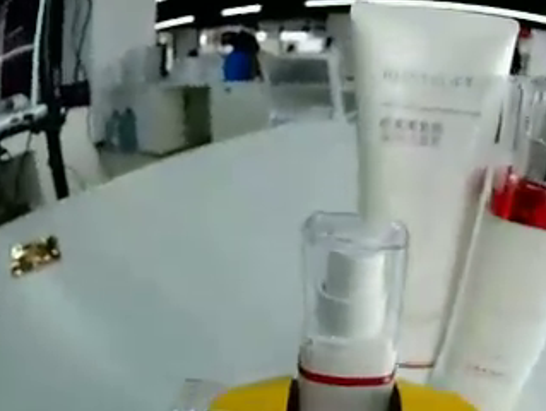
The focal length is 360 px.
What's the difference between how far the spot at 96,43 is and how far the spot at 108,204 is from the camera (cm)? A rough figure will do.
301 cm.
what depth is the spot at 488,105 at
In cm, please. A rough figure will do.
11 cm.
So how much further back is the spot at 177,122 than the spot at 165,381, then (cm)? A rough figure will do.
320 cm.
